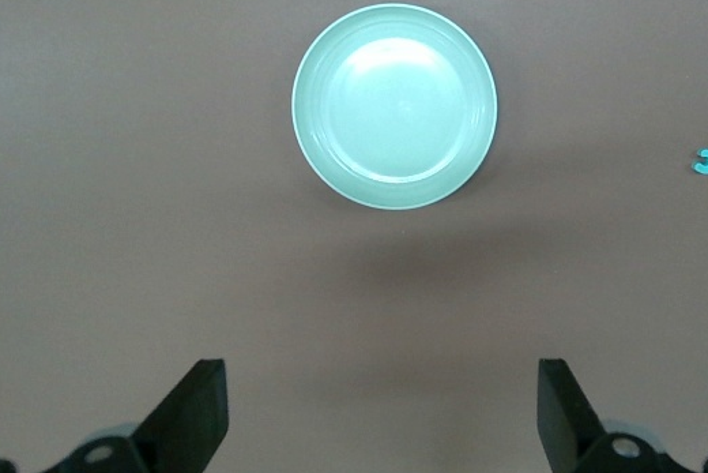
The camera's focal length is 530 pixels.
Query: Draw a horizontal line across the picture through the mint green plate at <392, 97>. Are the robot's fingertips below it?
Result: yes
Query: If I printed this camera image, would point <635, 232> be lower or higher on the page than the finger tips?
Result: higher
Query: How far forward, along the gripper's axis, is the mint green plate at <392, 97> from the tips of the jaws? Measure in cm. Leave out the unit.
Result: 36.7
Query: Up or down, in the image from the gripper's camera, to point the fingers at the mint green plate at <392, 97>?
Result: up
